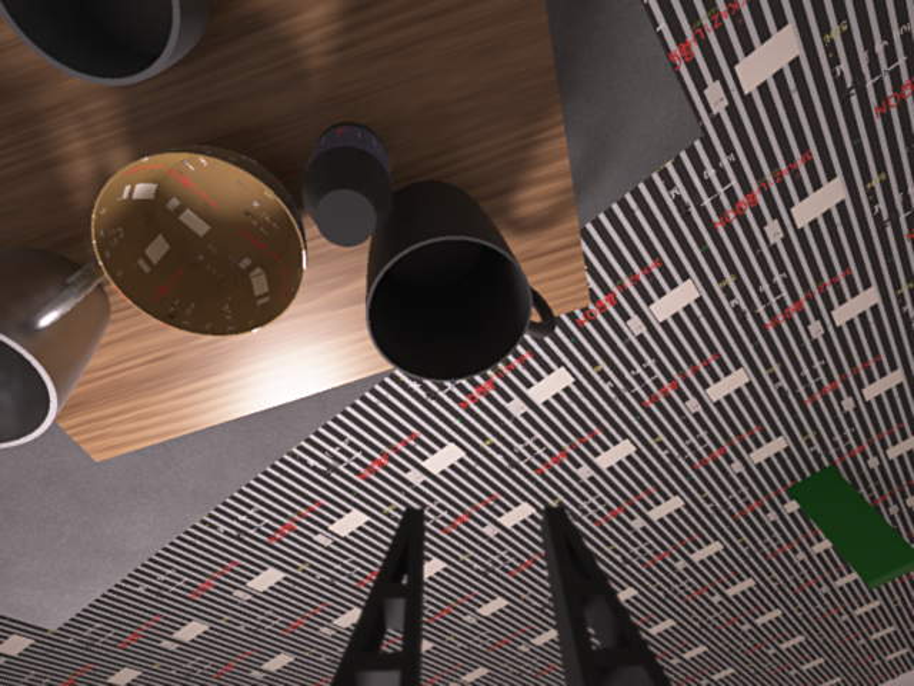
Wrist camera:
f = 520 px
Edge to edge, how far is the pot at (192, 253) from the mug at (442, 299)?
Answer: 0.038 m
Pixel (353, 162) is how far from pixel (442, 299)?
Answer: 0.147 m
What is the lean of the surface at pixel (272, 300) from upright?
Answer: 10°
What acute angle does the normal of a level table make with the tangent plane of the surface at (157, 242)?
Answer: 24°
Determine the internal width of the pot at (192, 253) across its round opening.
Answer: 0.116 m
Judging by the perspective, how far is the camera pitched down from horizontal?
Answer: 55°
